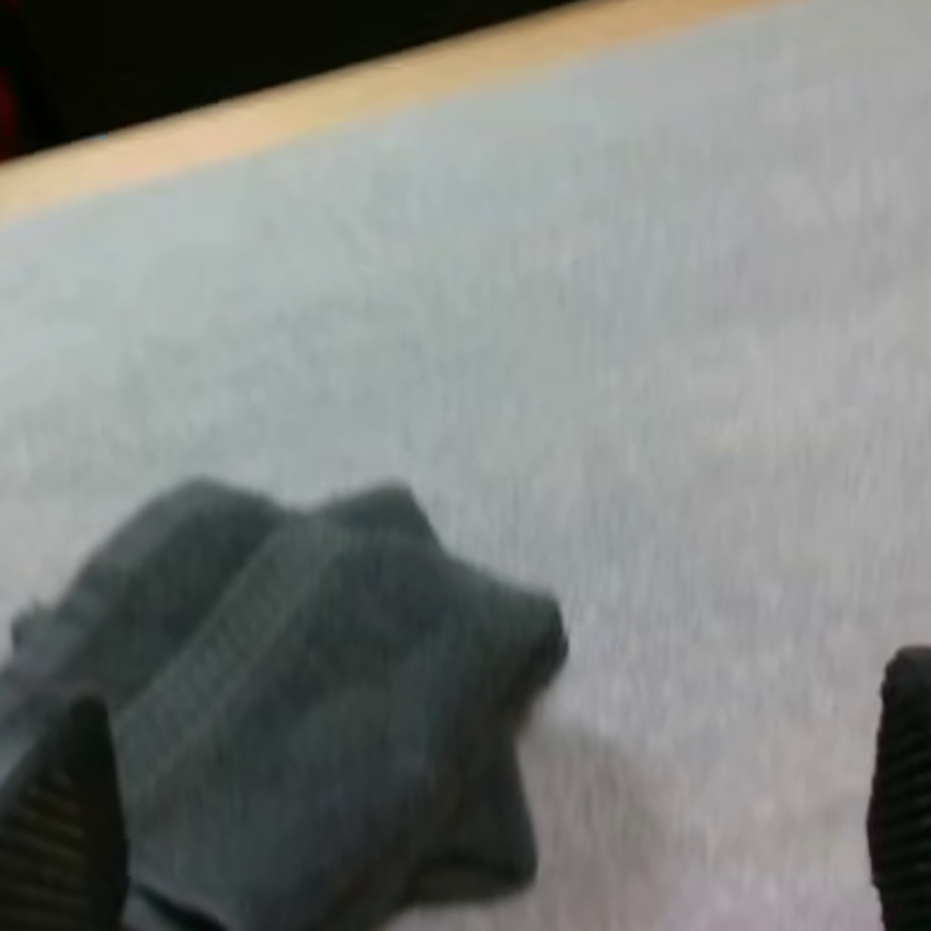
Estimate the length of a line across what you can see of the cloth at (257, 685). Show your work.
Actual size ≈ 15.7 cm
Edge pixels: (107, 545), (483, 897)
Apparent size = √((483 - 107)² + (897 - 545)²) = 515 px
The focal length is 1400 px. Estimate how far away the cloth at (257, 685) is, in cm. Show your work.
Depth = focal length · actual size / apparent size = 1400 · 15.7 / 515 = 42.7 cm
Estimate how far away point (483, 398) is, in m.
0.530
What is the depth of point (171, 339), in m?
0.601
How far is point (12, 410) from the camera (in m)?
0.585
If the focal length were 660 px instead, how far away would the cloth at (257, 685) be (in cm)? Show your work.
Depth = focal length · actual size / apparent size = 660 · 15.7 / 515 = 20.1 cm
